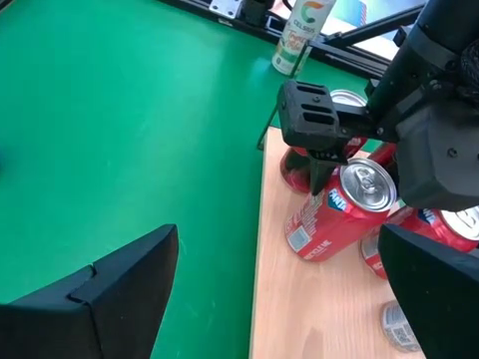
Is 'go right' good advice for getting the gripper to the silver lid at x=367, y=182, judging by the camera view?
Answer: yes
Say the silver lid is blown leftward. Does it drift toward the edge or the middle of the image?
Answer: the middle
